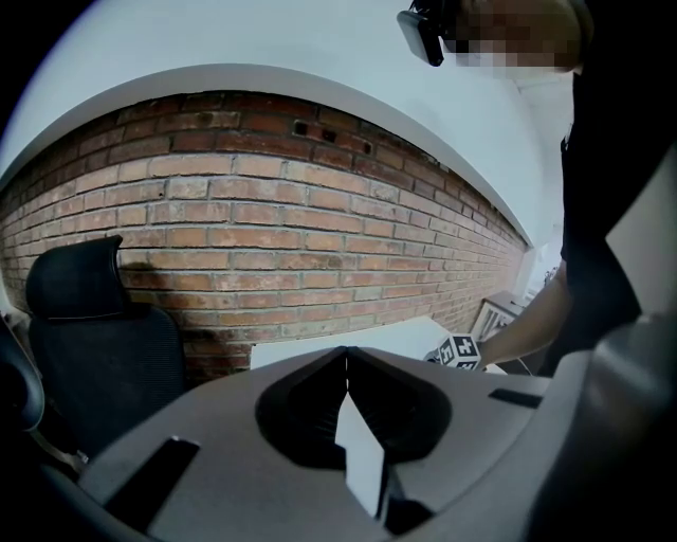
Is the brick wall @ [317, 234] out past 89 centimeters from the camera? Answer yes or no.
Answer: No
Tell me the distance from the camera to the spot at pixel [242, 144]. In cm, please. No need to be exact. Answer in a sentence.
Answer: From the lens, the spot at pixel [242, 144] is about 29 centimeters away.
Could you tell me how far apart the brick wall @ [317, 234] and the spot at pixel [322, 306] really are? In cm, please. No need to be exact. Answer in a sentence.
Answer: The 3D distance between the brick wall @ [317, 234] and the spot at pixel [322, 306] comes to 23 centimeters.
